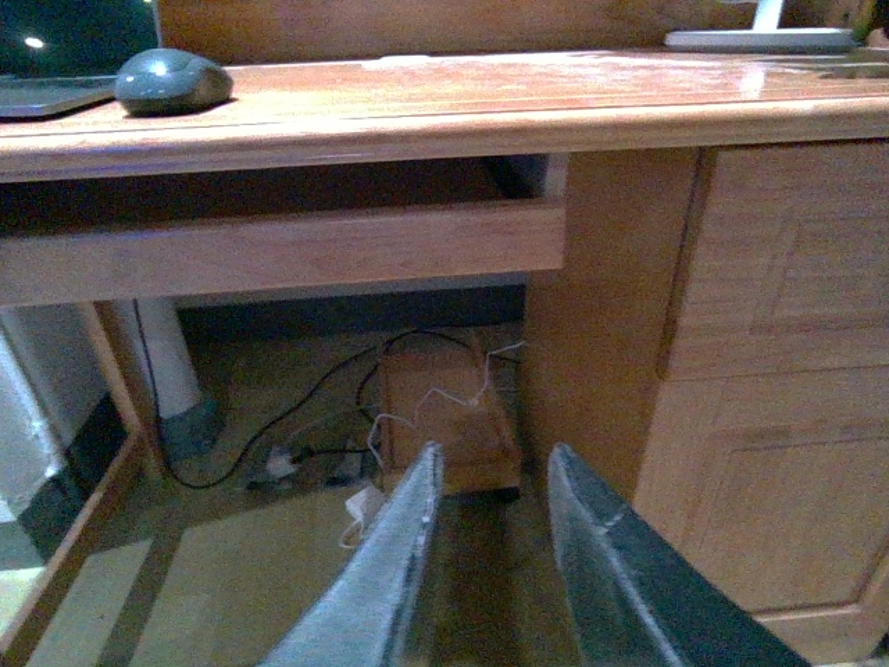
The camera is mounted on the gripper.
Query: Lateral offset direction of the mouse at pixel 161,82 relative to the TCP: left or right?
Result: left
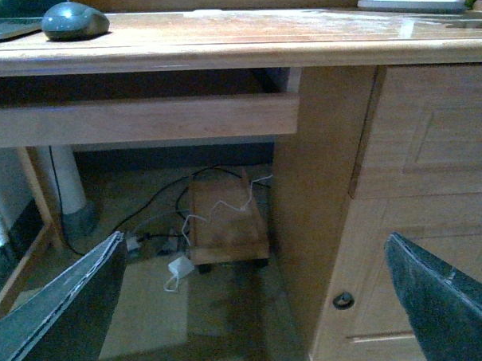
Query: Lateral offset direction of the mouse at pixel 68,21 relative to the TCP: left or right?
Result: left
